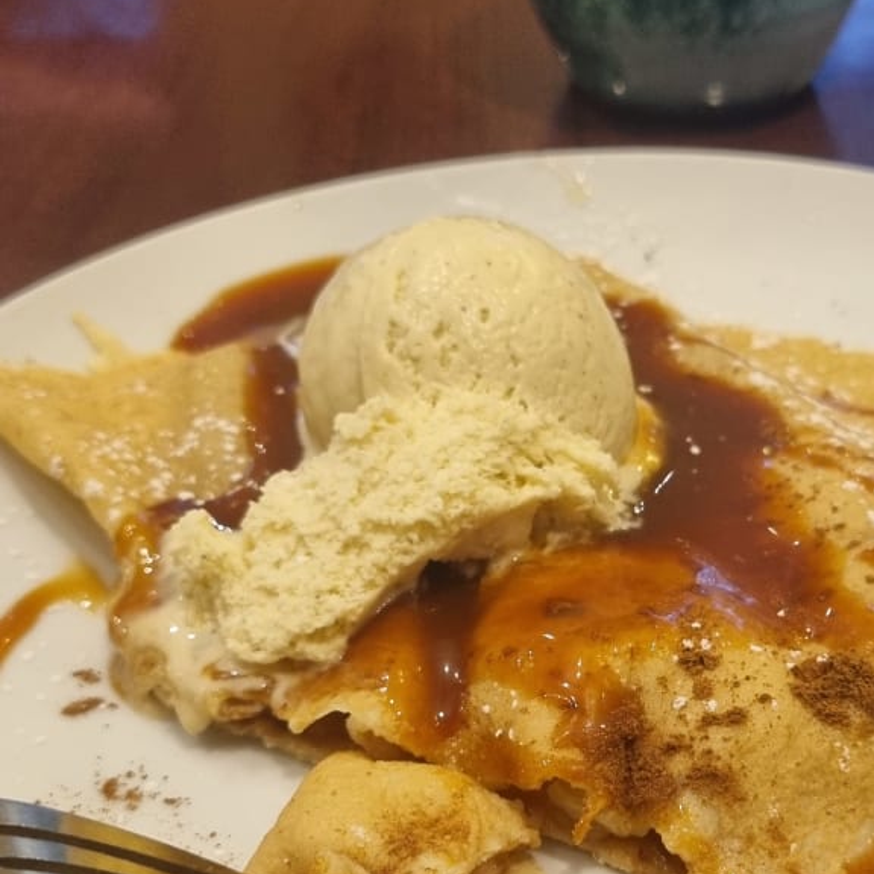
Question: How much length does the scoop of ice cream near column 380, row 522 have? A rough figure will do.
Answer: 3 inches or so.

